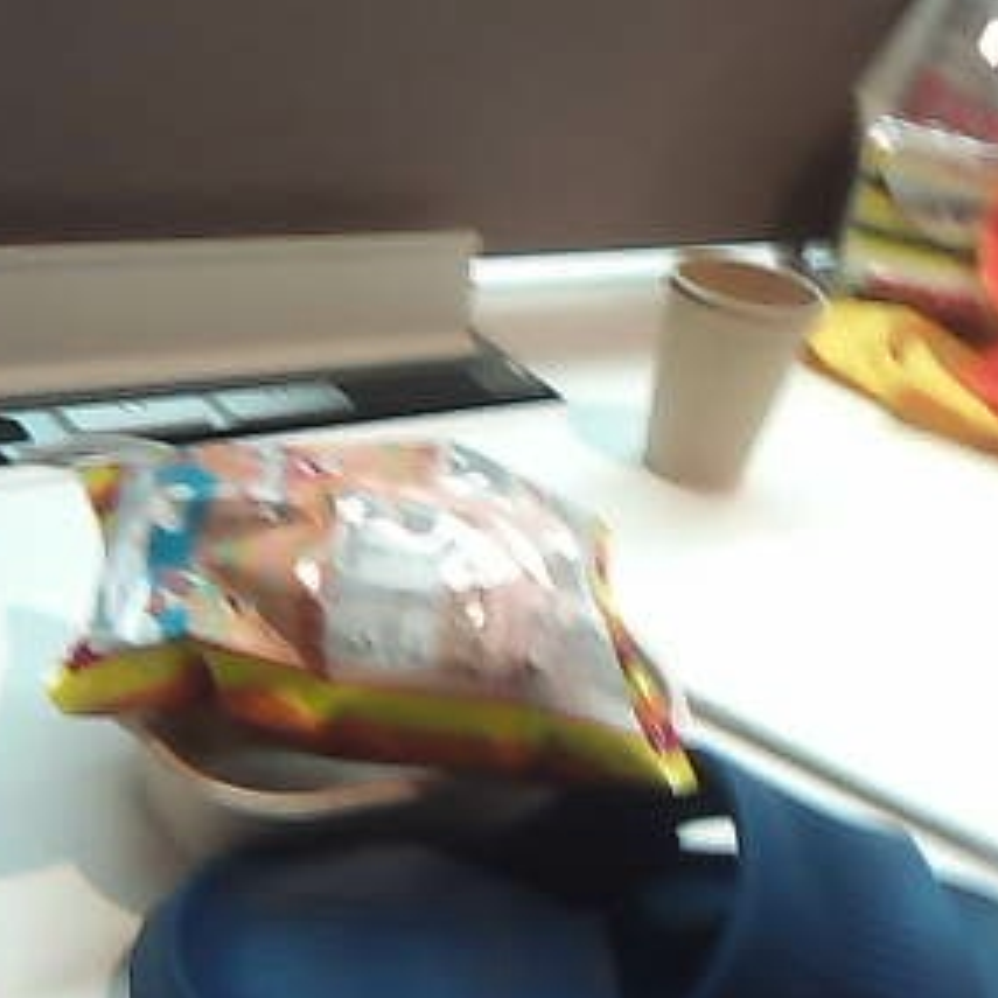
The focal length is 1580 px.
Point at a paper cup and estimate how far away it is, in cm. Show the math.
Pixel: (740, 313)
Endpoints: (675, 481), (757, 264)
Size in pixels = sqrt((757 - 675)^2 + (481 - 264)^2) = 232 px
Actual size ≈ 11.3 cm
Distance from the camera = focal length * actual size / size in pixels = 1580 * 11.3 / 232 = 77.0 cm
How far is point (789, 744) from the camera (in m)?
0.607
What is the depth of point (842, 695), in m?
0.647
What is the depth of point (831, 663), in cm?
66.4
